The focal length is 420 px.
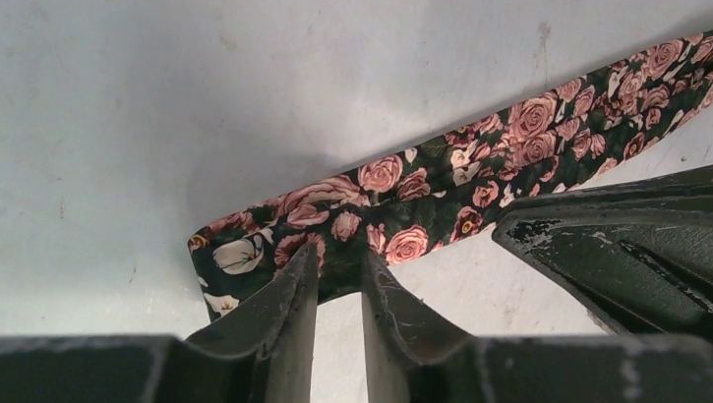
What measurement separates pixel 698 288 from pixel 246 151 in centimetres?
14.5

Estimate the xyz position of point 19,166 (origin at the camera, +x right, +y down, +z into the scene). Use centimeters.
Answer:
(-9.5, -1.0, 11.5)

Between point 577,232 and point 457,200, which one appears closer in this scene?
point 577,232

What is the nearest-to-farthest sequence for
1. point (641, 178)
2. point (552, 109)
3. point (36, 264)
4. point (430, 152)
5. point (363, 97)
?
point (36, 264)
point (363, 97)
point (430, 152)
point (552, 109)
point (641, 178)

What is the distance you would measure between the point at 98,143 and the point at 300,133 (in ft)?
0.224

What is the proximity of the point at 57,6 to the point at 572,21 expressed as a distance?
241mm

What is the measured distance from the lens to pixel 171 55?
0.130 metres

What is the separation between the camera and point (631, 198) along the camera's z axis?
4.85 inches

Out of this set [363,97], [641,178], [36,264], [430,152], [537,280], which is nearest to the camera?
[36,264]

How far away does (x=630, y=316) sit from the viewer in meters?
0.132

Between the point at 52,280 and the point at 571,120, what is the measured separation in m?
0.265

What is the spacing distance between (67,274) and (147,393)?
4.61 inches

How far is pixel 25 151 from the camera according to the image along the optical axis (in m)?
0.115

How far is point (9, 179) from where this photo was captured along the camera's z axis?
11.5 cm

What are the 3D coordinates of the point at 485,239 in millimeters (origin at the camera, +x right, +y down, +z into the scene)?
(74, 22, 245)

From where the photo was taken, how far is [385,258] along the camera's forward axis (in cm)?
18.8

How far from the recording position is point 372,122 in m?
0.179

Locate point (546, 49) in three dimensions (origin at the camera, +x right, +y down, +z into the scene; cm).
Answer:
(10.2, -8.2, 23.1)

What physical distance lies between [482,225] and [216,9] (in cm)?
15.8

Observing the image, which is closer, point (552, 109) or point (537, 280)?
point (552, 109)

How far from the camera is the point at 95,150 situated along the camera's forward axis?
125 mm

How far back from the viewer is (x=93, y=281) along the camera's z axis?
134mm

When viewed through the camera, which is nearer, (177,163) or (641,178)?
(177,163)
